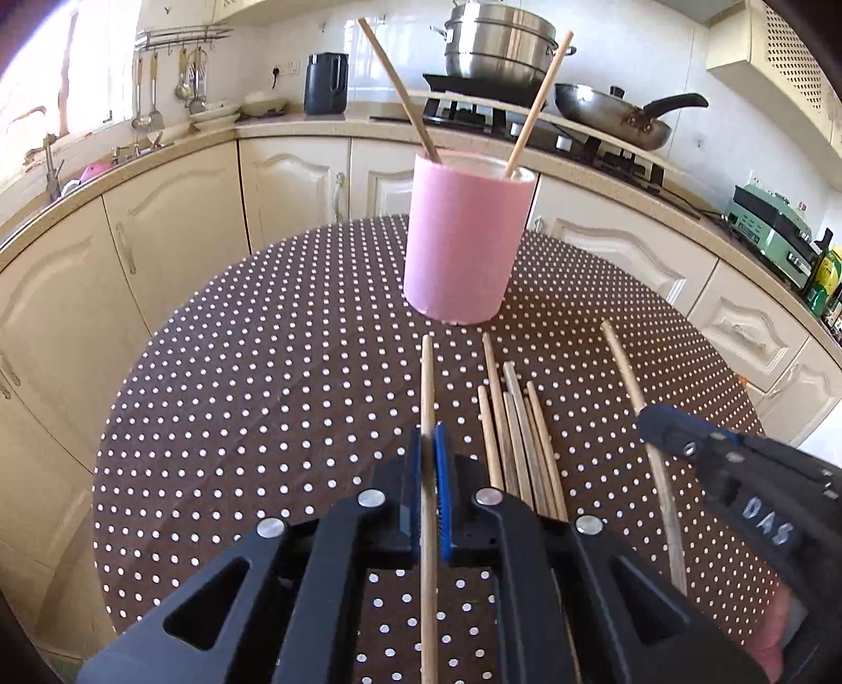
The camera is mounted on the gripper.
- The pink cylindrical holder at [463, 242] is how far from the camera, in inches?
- 7.7 inches
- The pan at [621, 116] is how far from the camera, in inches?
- 18.0 inches
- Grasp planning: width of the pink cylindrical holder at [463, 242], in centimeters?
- 7.6 centimeters
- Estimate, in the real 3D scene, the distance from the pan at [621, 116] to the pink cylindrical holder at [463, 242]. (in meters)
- 0.646 meters
